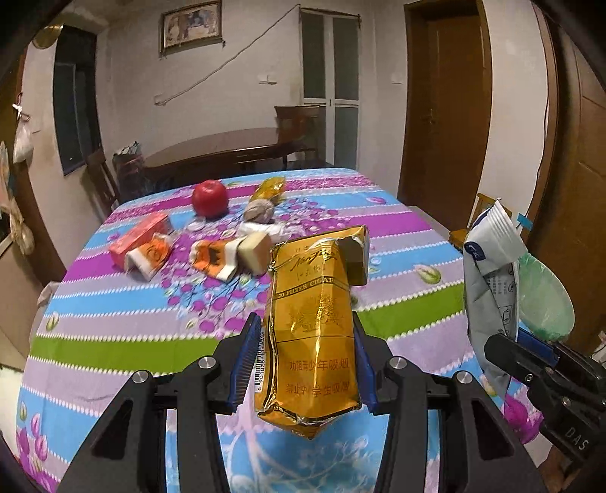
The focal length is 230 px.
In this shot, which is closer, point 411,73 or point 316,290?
point 316,290

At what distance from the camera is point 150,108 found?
5.388ft

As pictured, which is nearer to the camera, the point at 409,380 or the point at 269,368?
the point at 409,380

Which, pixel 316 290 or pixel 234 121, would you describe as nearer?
pixel 316 290

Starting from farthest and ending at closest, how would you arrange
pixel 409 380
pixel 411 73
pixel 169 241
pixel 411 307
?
pixel 411 73, pixel 169 241, pixel 411 307, pixel 409 380

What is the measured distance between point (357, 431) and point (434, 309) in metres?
0.191

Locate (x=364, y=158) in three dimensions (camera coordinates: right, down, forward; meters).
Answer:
(0.801, -1.272, 2.739)

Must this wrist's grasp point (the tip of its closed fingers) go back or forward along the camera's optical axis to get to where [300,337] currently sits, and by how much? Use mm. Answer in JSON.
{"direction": "back", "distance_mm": 38}

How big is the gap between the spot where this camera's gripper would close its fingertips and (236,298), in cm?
19.3

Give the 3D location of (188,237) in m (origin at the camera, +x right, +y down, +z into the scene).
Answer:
(-0.229, -0.039, 0.424)

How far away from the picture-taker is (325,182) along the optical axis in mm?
646

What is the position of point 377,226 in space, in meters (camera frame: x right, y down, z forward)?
(0.150, -0.060, 0.445)

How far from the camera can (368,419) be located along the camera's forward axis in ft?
0.561

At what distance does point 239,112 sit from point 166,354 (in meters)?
2.450

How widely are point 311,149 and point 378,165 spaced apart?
929 mm

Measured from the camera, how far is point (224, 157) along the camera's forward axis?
1119 millimetres

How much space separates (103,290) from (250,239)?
297mm

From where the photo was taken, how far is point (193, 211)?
51.9 centimetres

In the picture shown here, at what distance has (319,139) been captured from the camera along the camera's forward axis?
2.511 metres

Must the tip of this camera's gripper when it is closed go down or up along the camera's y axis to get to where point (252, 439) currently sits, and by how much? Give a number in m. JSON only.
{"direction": "down", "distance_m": 0.129}

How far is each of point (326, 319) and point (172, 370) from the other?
219 mm

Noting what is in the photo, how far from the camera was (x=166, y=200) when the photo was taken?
1.970 feet

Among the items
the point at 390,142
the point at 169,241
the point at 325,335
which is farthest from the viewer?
the point at 390,142

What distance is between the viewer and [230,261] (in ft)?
1.090

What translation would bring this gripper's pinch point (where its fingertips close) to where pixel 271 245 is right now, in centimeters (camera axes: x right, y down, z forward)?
(-4.6, -5.3, 21.9)

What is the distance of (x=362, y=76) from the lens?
2.046 metres

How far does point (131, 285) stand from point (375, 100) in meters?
2.997
